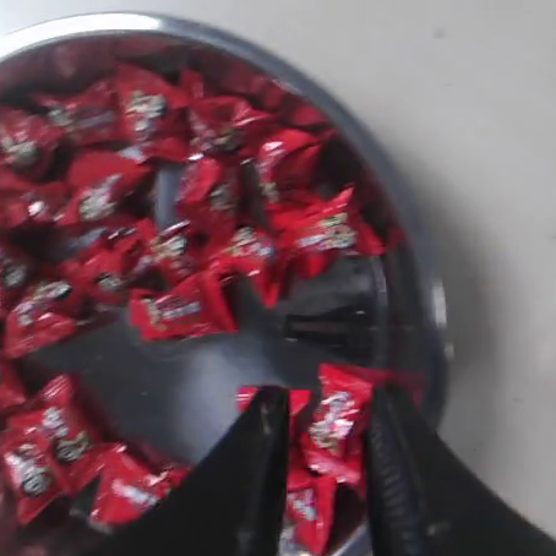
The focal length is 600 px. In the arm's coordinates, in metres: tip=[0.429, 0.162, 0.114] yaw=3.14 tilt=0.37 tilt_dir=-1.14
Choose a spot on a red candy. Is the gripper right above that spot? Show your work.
Red candy: pixel (87, 116)
Going straight down, the gripper lands at: (377, 340)
Offset right in the image ≈ -0.115 m
Offset up in the image ≈ 0.088 m
Image right, in the arm's axes = (cos(yaw), sin(yaw)) = (cos(3.14), sin(3.14)) = (-1.000, 0.002)
Image up, in the arm's axes = (-sin(yaw), cos(yaw)) = (-0.002, -1.000)
Move = offset right × image right + offset up × image up = -0.115 × (-1.000, 0.002) + 0.088 × (-0.002, -1.000) = (0.115, -0.088) m
Target = tip + move = (0.429, 0.162) + (0.115, -0.088) = (0.544, 0.074) m
Length of the move = √(0.115² + (-0.088)²) = 0.145 m
Lined up (within 0.02 m)? 0.145 ≥ 0.02, so no
